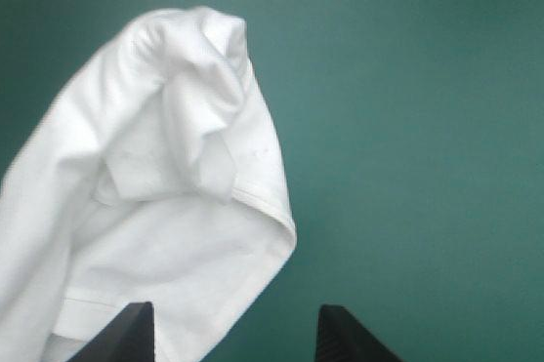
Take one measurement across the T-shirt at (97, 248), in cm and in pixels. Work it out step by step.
Real size ≈ 12.8 cm
Endpoints: (10, 166), (207, 353)
Apparent size = √((207 − 10)² + (353 − 166)²) = 272 px
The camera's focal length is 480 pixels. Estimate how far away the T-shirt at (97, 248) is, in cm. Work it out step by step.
Depth = focal length × real size / apparent size = 480 × 12.8 / 272 = 22.6 cm
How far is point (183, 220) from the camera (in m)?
0.240
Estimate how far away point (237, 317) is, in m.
0.245
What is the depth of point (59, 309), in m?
0.244
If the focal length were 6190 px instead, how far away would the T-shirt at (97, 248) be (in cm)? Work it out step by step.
Depth = focal length × real size / apparent size = 6190 × 12.8 / 272 = 291.3 cm
